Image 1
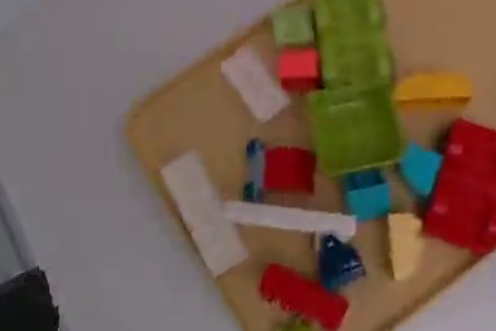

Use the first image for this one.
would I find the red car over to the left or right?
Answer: Right.
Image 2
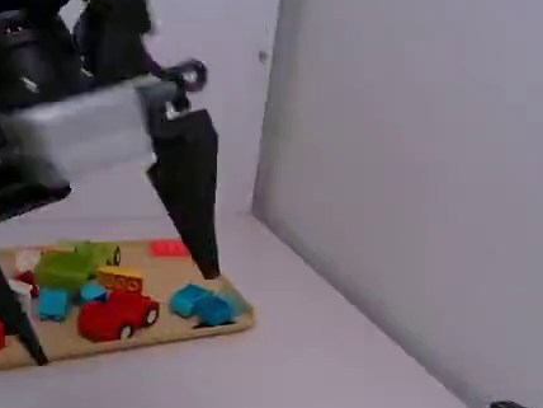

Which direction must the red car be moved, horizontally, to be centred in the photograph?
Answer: Right.
